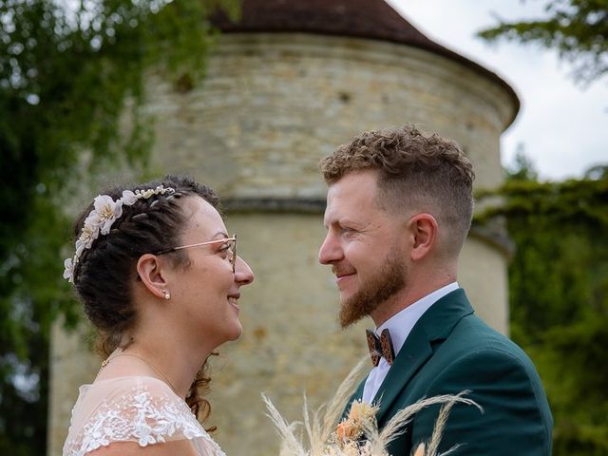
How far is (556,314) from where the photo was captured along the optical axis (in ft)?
105

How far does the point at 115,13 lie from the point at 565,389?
7581mm

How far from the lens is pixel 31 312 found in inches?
635

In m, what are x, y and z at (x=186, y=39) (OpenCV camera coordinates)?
(-1.46, -2.34, 12.84)

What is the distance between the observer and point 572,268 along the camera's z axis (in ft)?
54.1

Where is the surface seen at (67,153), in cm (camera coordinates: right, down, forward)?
(-272, -86, 1190)

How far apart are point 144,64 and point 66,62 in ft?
3.57

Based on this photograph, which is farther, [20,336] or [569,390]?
[569,390]

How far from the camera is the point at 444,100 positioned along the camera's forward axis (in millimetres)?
16422

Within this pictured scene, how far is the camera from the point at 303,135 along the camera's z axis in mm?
15477

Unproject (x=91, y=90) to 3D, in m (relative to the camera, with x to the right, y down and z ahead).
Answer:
(-2.47, -1.60, 12.05)

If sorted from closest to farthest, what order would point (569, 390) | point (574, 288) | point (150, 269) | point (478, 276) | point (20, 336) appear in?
point (150, 269)
point (20, 336)
point (569, 390)
point (478, 276)
point (574, 288)

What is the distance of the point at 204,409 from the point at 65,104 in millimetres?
8929

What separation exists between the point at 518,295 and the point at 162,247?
99.4 ft

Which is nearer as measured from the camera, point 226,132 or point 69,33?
point 69,33

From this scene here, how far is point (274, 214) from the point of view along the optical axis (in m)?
15.3

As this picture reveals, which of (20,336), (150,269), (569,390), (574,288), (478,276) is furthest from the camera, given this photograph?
(574,288)

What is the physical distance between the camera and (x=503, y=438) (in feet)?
9.47

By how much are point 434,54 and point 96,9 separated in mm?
5991

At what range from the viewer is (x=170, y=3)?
1315 centimetres

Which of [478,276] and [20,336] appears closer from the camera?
[20,336]

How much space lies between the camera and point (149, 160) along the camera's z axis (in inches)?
551

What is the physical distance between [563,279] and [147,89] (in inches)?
607
